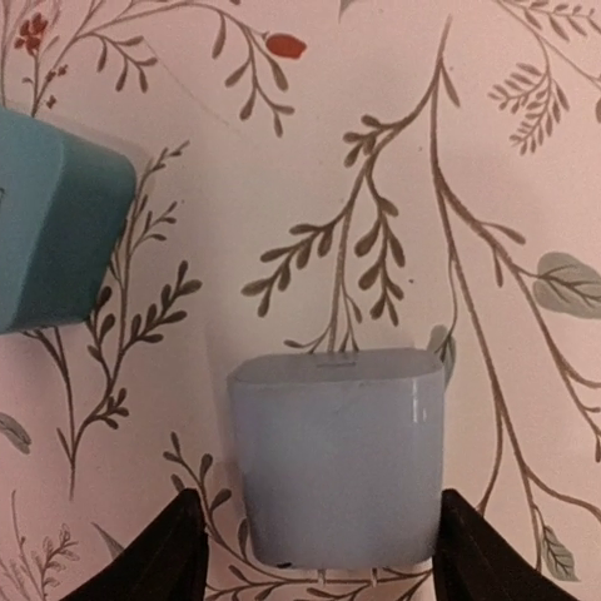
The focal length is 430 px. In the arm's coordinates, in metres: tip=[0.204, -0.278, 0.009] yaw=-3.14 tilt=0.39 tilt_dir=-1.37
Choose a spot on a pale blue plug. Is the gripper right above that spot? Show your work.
Pale blue plug: at (339, 458)
Where the gripper would land: (319, 515)
Gap right in the image ≈ 0.005 m
Gap up in the image ≈ 0.023 m
Image right, in the arm's axes = (cos(yaw), sin(yaw)) = (cos(-3.14), sin(-3.14)) = (-1.000, -0.002)
Image up, in the arm's axes = (-sin(yaw), cos(yaw)) = (0.002, -1.000)
Move = gap right × image right + gap up × image up = 0.005 × (-1.000, -0.002) + 0.023 × (0.002, -1.000) = (-0.005, -0.023) m
New position = tip + move = (0.204, -0.278) + (-0.005, -0.023) = (0.199, -0.301) m
Length of the move = √((-0.005)² + (-0.023)²) = 0.024 m
Lined up (within 0.02 m)? 0.024 ≥ 0.02, so no
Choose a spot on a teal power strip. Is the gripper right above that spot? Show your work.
Teal power strip: at (9, 238)
Where the gripper would land: (319, 515)
Gap right in the image ≈ -0.065 m
Gap up in the image ≈ 0.065 m
Image right, in the arm's axes = (cos(yaw), sin(yaw)) = (cos(-3.14), sin(-3.14)) = (-1.000, -0.002)
Image up, in the arm's axes = (-sin(yaw), cos(yaw)) = (0.002, -1.000)
Move = gap right × image right + gap up × image up = -0.065 × (-1.000, -0.002) + 0.065 × (0.002, -1.000) = (0.065, -0.065) m
New position = tip + move = (0.204, -0.278) + (0.065, -0.065) = (0.269, -0.343) m
Length of the move = √(0.065² + (-0.065)²) = 0.092 m
Lined up (within 0.02 m)? 0.092 ≥ 0.02, so no
